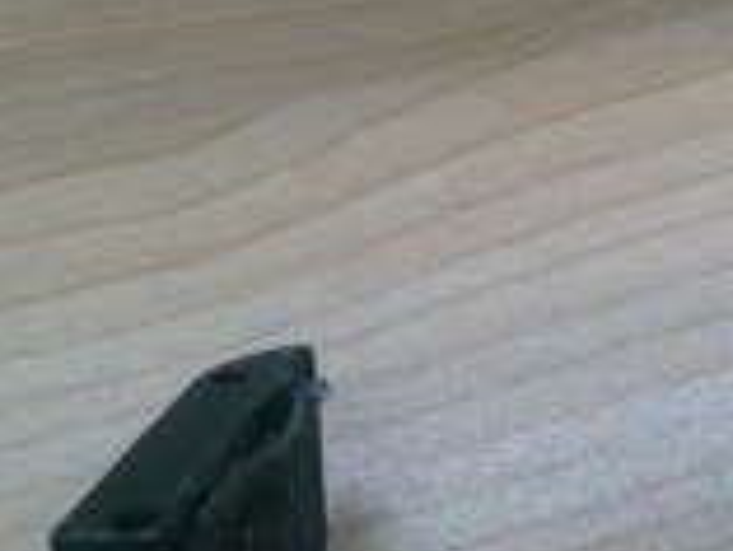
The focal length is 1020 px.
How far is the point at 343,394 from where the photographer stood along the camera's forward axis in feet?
0.384

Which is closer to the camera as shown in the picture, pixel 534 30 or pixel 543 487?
pixel 543 487

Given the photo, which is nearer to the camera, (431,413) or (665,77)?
(431,413)

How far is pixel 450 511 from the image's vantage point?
0.107 m

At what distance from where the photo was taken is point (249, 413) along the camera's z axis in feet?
0.268

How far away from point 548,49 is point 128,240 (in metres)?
0.063

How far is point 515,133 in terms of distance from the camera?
0.136 metres

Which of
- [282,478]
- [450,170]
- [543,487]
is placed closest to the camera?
[282,478]

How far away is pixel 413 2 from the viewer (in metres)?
0.153

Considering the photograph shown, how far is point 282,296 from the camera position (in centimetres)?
12.6

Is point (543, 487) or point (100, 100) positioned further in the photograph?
point (100, 100)

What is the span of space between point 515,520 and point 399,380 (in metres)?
0.022

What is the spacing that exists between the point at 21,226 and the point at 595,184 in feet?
0.240

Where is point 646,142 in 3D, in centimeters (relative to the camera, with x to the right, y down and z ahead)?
(3.7, -1.8, 13.3)

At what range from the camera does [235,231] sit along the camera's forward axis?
13.3 cm

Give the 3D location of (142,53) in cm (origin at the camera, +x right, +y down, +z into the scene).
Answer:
(-3.1, -3.1, 15.3)

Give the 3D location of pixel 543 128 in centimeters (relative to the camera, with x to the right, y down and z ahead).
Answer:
(2.4, -2.0, 13.6)

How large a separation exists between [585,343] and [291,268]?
37mm

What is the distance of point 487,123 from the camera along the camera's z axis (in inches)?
5.42

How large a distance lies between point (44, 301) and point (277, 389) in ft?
0.176

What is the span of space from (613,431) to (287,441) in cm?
4.4

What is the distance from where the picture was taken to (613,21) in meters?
0.146

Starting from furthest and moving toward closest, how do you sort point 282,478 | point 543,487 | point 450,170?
point 450,170, point 543,487, point 282,478
